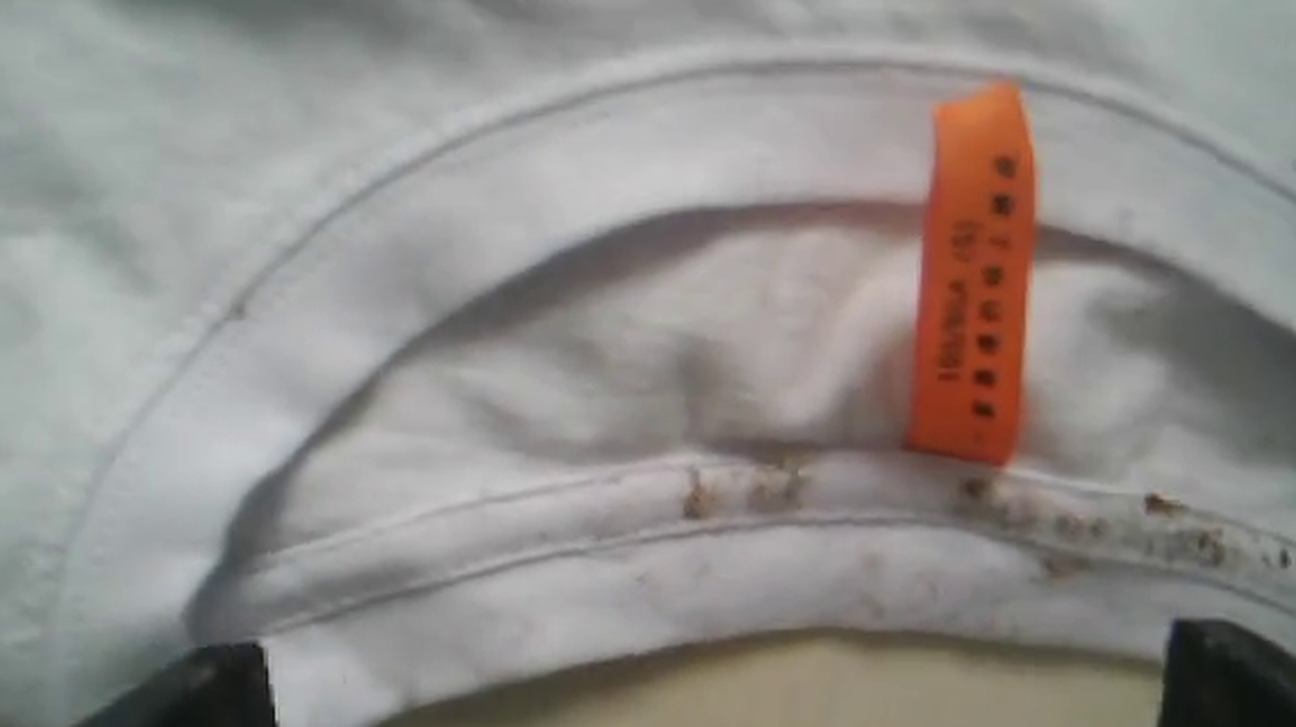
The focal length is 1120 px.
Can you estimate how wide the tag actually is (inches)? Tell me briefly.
About 0.5 in, judging by the image.

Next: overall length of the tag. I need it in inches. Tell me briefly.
Roughly 1.8 in at its longest.

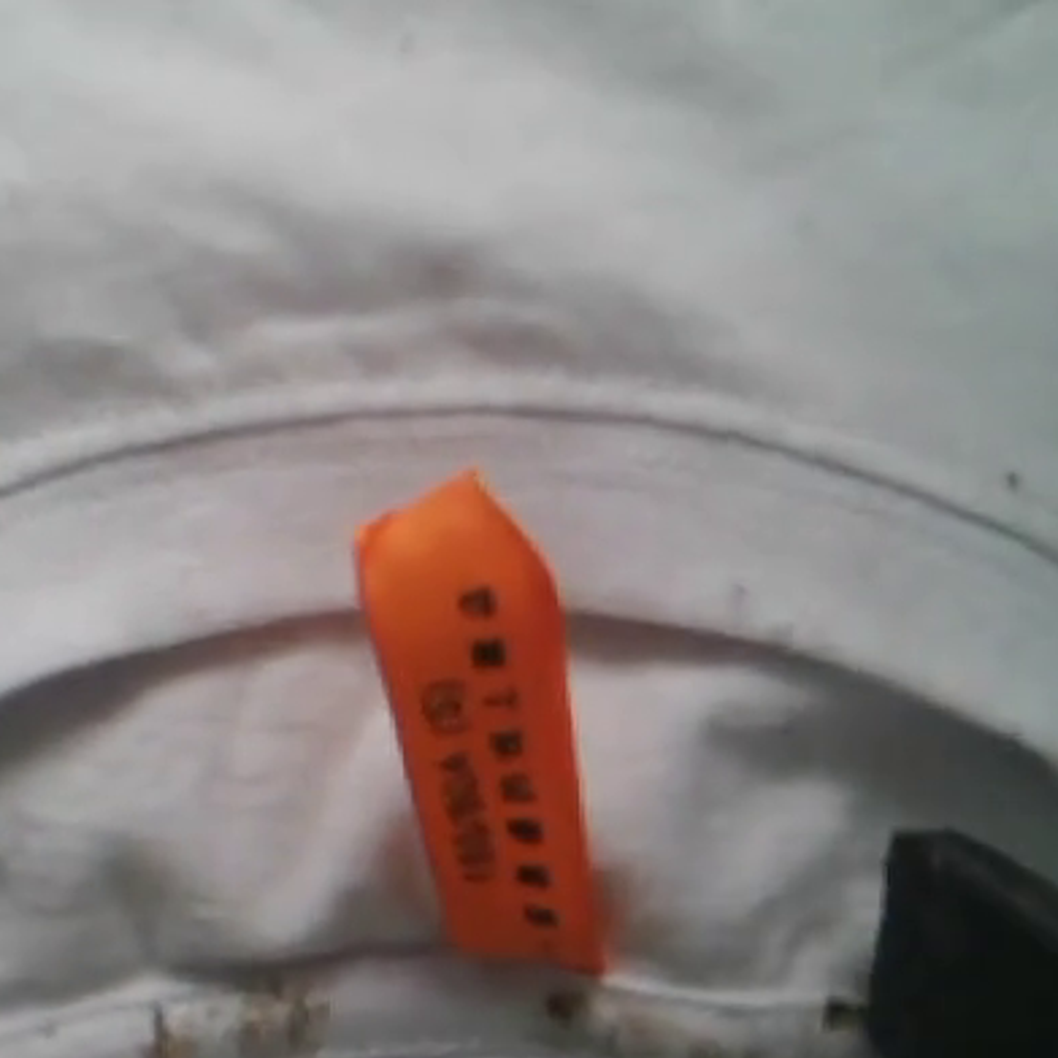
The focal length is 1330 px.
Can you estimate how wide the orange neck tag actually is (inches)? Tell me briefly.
About 0.5 in, judging by the image.

